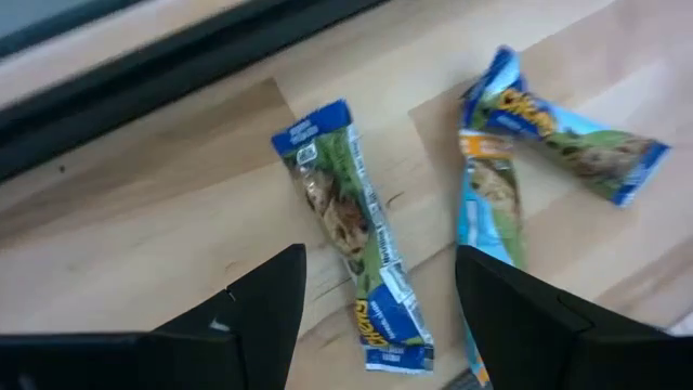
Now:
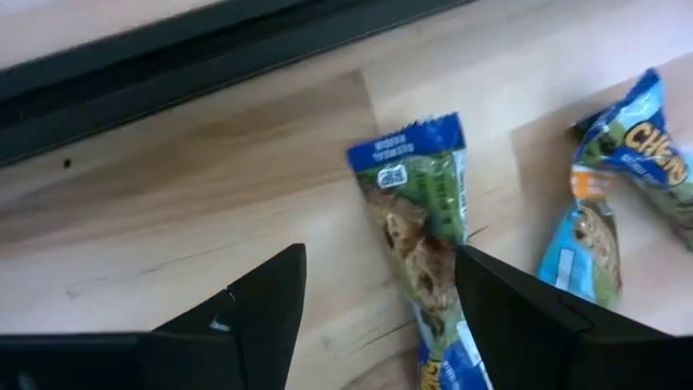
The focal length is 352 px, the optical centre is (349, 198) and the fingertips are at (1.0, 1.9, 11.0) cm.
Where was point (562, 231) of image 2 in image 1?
[464, 186]
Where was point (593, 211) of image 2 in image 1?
[485, 165]
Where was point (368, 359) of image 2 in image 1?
[320, 311]
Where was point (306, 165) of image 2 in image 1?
[243, 153]
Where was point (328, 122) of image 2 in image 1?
[256, 120]
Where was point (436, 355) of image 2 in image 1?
[361, 294]
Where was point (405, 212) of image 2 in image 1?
[319, 180]
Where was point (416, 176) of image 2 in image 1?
[323, 150]
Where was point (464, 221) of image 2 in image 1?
[362, 179]
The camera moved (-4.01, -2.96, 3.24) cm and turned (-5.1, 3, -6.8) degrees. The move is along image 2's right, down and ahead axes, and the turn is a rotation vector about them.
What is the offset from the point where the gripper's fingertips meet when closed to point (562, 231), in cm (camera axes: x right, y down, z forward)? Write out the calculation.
Same point in image 1: (464, 186)
Lens distortion: small
With the camera's turn undone = (464, 186) rotated by (5.1, -3, 6.8) degrees = (447, 167)
Disparity in x = 447 - 562 = -115 px
Pixels from centre = 447 - 349 = 98 px
Depth = (focal length * move right - pixels from centre * move ahead) / disparity = (352 * (-4.01) - 98 * 3.24) / (-115) = (-1411.52 - 317.52) / (-115) = -1729.04 / (-115) = 15.0 cm
Right of the camera = (x - centre x) * depth / focal length = (562 - 349) * 15.0 / 352 = 9.1 cm
Down from the camera = (y - centre y) * depth / focal length = (231 - 198) * 15.0 / 352 = 1.4 cm
From the fingertips = (right, down, depth) - fingertips = (9.1, 1.4, 15.0) - (1.0, 1.9, 11.0) = (8.1, -0.5, 4.0) cm
Between the fingers? no
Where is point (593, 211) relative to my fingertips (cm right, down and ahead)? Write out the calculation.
Same point in image 1: (485, 165)
Lens distortion: small
With the camera's turn undone = (485, 165) rotated by (5.1, -3, 6.8) degrees = (470, 149)
Disparity in x = 470 - 593 = -123 px
Pixels from centre = 470 - 349 = 121 px
Depth = (focal length * move right - pixels from centre * move ahead) / disparity = (352 * (-4.01) - 121 * 3.24) / (-123) = (-1411.52 - 392.04) / (-123) = -1803.56 / (-123) = 14.7 cm
Right of the camera ≈ 10.4 cm
Down from the camera ≈ 0.6 cm
From the fingertips = (right, down, depth) - fingertips = (10.4, 0.6, 14.7) - (1.0, 1.9, 11.0) = (9.4, -1.3, 3.7) cm
Between the fingers? no
